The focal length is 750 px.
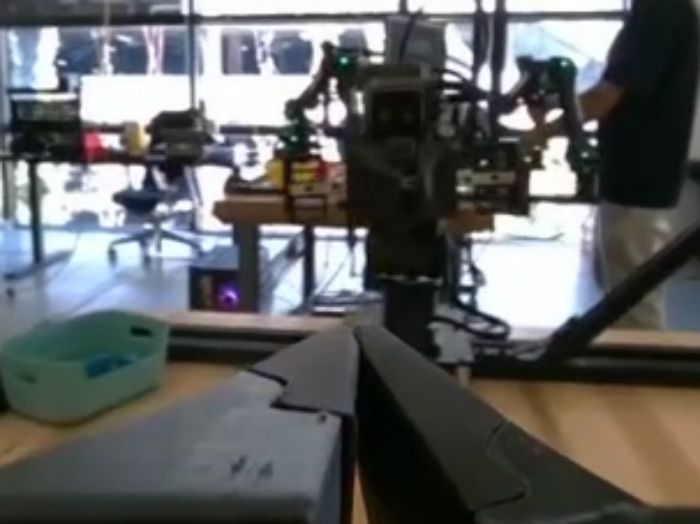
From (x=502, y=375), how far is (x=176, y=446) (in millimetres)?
739

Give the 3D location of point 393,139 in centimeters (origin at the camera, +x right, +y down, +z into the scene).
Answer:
(3.3, -9.7, 59.2)

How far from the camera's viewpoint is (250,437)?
2.70 inches

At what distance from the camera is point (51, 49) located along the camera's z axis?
440.6 cm

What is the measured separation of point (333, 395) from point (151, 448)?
0.025m

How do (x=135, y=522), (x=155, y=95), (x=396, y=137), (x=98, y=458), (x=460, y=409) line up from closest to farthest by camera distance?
(x=135, y=522) < (x=98, y=458) < (x=460, y=409) < (x=396, y=137) < (x=155, y=95)

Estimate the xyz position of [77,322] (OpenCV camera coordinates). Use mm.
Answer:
(-276, 61, 737)

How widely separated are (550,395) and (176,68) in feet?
13.533

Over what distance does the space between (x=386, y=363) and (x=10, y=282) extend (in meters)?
4.306

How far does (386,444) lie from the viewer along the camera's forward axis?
0.277 ft

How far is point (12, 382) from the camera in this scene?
0.632 m

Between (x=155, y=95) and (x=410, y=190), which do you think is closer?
(x=410, y=190)

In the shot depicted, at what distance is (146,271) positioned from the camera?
13.884ft

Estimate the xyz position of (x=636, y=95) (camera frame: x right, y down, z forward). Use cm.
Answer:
(79.9, -47.0, 216.8)

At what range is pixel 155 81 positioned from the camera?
4.456 metres

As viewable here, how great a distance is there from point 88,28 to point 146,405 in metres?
4.273

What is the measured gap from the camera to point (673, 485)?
574 millimetres

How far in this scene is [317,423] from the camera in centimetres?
7.4

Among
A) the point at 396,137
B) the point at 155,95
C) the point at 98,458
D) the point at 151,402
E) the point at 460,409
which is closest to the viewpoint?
the point at 98,458

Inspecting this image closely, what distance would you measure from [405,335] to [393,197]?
255 millimetres

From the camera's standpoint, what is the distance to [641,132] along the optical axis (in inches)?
86.40

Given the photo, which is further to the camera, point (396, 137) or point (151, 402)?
point (151, 402)
